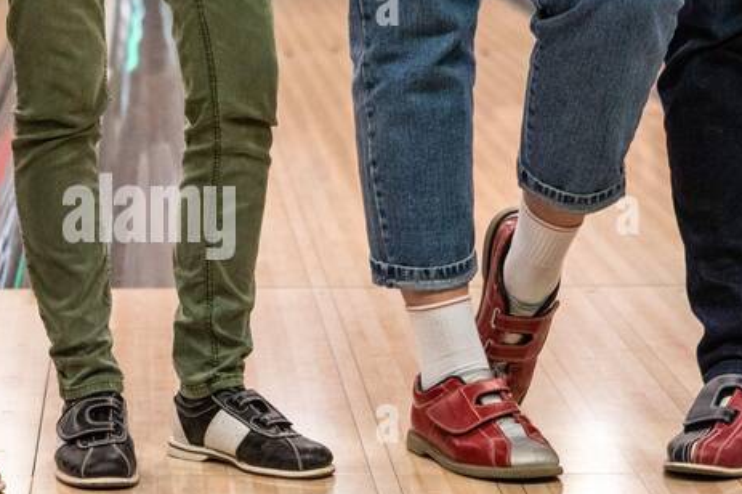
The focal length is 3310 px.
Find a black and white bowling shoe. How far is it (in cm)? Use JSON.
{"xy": [247, 435], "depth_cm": 415.2}
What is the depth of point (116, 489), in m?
4.077
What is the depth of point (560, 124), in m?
3.961
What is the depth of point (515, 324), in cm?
428.8
